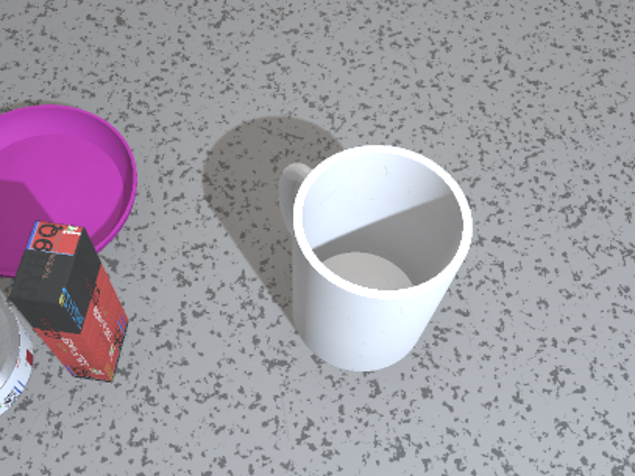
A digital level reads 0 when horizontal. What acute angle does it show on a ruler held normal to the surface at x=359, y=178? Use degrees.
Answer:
1
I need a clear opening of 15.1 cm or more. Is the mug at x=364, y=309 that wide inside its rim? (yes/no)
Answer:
no
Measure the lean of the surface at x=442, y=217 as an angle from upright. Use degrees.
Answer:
1
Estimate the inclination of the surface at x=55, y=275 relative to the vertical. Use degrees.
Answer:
90
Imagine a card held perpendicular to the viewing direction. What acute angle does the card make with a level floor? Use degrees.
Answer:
30
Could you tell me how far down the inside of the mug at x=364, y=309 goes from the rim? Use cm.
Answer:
10.9
